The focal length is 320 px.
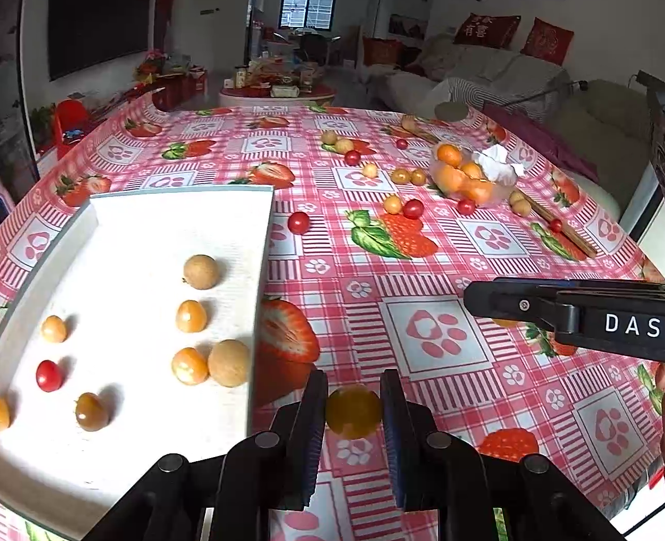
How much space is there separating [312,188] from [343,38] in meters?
5.634

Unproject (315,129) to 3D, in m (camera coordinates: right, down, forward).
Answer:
(-0.034, -0.253, 0.536)

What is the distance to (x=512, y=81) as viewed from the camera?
164.9cm

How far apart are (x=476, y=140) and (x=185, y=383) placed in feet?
2.335

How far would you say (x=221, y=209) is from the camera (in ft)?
0.940

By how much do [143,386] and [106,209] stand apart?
21.2cm

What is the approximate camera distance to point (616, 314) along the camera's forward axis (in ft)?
0.218

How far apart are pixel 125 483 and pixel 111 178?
0.400 metres

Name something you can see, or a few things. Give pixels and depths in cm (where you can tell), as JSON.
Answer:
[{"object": "tray", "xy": [256, 274]}, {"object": "round yellow tomato", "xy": [352, 410], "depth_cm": 10.2}]

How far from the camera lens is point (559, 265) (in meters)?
0.308

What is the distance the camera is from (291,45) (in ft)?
6.155

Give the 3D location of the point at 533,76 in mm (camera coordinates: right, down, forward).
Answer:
(1270, -1314, 1510)

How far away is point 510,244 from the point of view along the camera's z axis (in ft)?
1.065

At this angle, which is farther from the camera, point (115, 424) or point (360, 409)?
point (115, 424)

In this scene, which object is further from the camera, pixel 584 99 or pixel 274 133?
pixel 584 99

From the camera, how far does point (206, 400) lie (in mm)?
161

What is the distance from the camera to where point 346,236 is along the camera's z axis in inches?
11.63

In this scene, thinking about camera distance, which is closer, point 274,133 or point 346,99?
point 274,133
